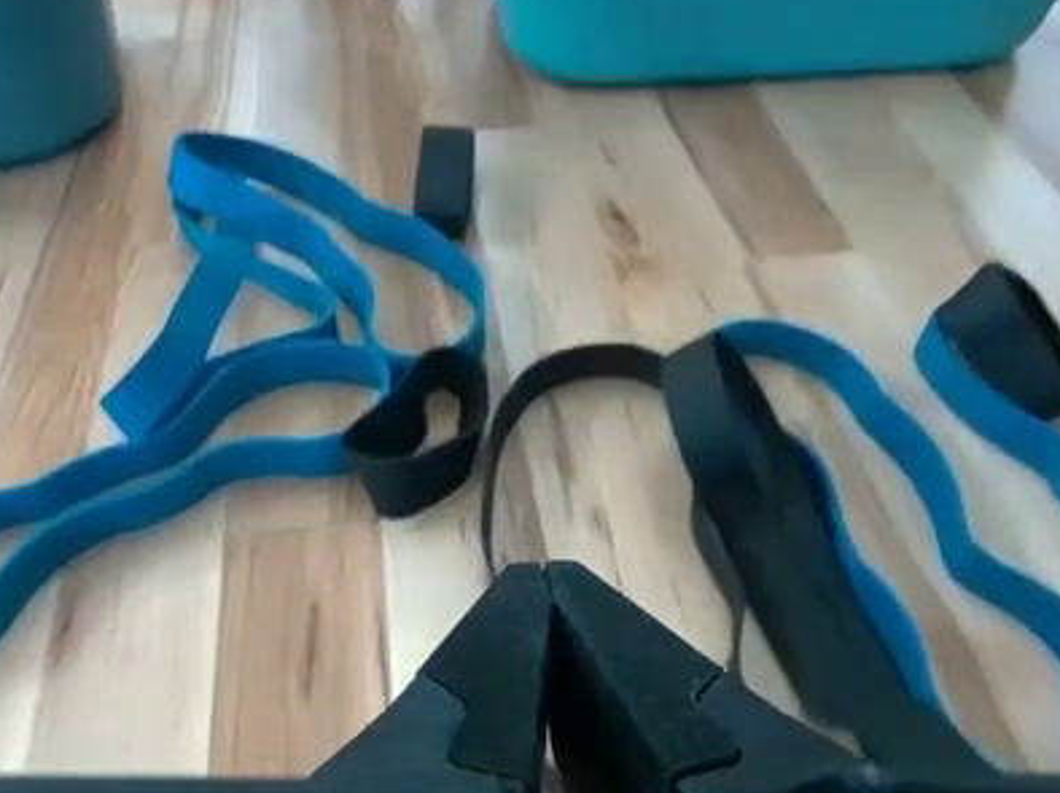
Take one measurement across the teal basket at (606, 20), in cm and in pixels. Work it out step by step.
True size ≈ 23.1 cm
Edges: (501, 22), (1039, 22)
Size in pixels = 1039 - 501 = 538 px
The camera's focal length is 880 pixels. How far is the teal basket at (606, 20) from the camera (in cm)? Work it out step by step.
Depth = focal length · true size / size in pixels = 880 · 23.1 / 538 = 37.8 cm
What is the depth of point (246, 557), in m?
0.237
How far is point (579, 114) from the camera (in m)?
0.374
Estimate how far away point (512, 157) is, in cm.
35.6
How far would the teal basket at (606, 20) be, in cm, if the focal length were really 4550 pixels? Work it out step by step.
Depth = focal length · true size / size in pixels = 4550 · 23.1 / 538 = 195.4 cm
